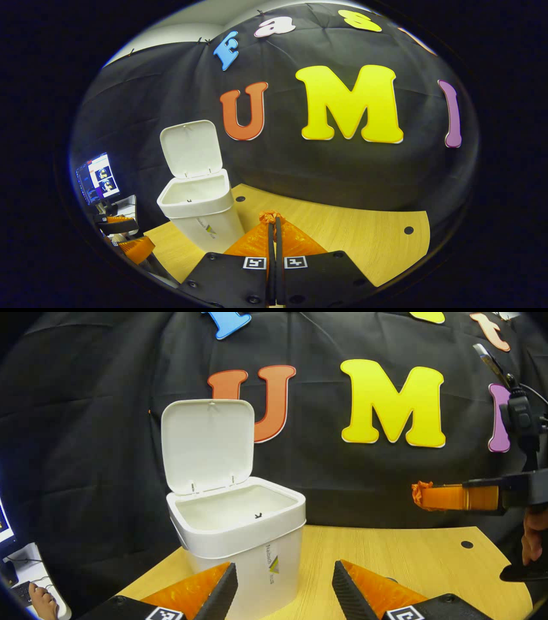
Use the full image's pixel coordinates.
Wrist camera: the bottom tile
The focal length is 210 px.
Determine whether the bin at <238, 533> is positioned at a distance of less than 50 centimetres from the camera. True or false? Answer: true
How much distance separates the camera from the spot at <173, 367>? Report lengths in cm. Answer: Roughly 67.4 centimetres.
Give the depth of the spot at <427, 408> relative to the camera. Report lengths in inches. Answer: That's 19.3 inches.
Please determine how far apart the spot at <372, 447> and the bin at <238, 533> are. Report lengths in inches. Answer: Roughly 19.6 inches in a straight line.
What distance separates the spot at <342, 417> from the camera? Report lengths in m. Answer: Its depth is about 0.583 metres.
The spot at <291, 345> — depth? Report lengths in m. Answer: It's 0.590 metres away.
